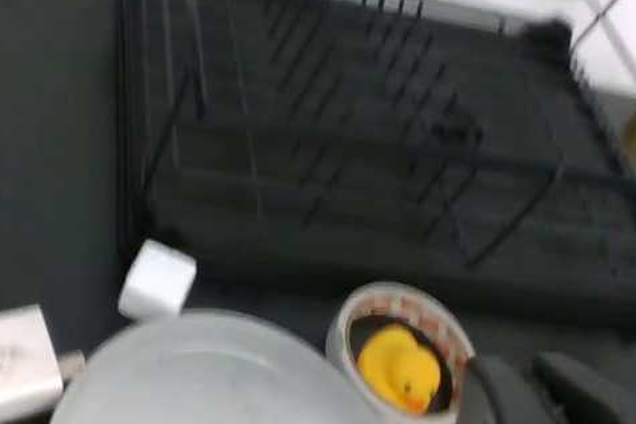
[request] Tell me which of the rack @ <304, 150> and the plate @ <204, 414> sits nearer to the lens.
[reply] plate
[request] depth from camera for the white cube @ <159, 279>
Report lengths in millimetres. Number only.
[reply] 457
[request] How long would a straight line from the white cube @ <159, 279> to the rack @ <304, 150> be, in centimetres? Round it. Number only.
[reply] 19
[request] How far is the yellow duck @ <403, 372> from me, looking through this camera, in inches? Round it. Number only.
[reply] 19
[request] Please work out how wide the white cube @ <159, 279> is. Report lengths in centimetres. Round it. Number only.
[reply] 4
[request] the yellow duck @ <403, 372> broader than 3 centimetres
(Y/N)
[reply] Y
